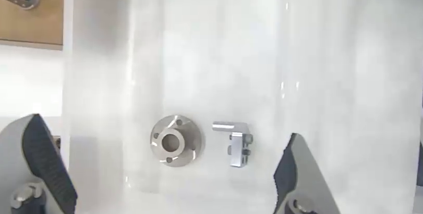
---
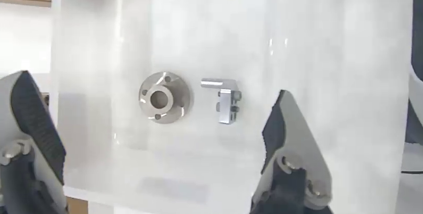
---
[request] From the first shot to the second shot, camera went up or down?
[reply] down
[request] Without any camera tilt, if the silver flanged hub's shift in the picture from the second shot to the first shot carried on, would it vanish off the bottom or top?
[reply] bottom
